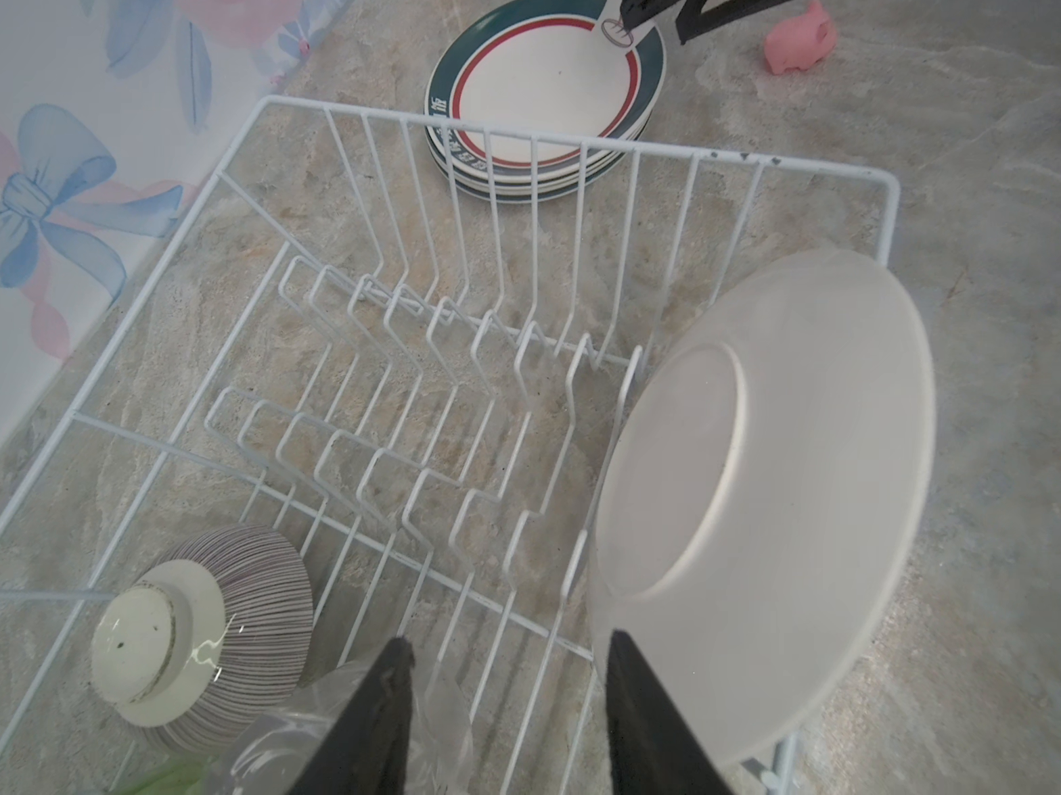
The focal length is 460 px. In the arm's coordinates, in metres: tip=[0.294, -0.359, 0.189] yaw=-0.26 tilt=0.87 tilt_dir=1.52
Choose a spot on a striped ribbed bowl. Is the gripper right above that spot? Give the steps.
Striped ribbed bowl: pixel (201, 638)
Spot straight below the gripper: (571, 621)
Gap right in the picture ≈ -0.169 m
Gap up in the picture ≈ -0.004 m
Picture right, in the arm's axes = (cos(yaw), sin(yaw)) = (cos(-0.26), sin(-0.26)) = (0.966, -0.257)
Picture up, in the arm's axes = (-sin(yaw), cos(yaw)) = (0.257, 0.966)
Move = gap right × picture right + gap up × picture up = -0.169 × (0.966, -0.257) + (-0.004) × (0.257, 0.966) = (-0.164, 0.040) m
New position = tip + move = (0.294, -0.359) + (-0.164, 0.040) = (0.130, -0.319) m
Distance to move = √((-0.164)² + 0.040²) = 0.169 m
Lined up (within 0.02 m)? 0.169 ≥ 0.02, so no
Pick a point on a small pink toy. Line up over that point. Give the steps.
Small pink toy: pixel (802, 38)
Spot straight below the gripper: (571, 621)
Gap right in the picture ≈ 0.186 m
Gap up in the picture ≈ 0.351 m
Picture right, in the arm's axes = (cos(yaw), sin(yaw)) = (cos(-0.26), sin(-0.26)) = (0.966, -0.257)
Picture up, in the arm's axes = (-sin(yaw), cos(yaw)) = (0.257, 0.966)
Move = gap right × picture right + gap up × picture up = 0.186 × (0.966, -0.257) + 0.351 × (0.257, 0.966) = (0.270, 0.291) m
New position = tip + move = (0.294, -0.359) + (0.270, 0.291) = (0.564, -0.068) m
Distance to move = √(0.270² + 0.291²) = 0.397 m
Lined up before moving (within 0.02 m)? 0.397 ≥ 0.02, so no
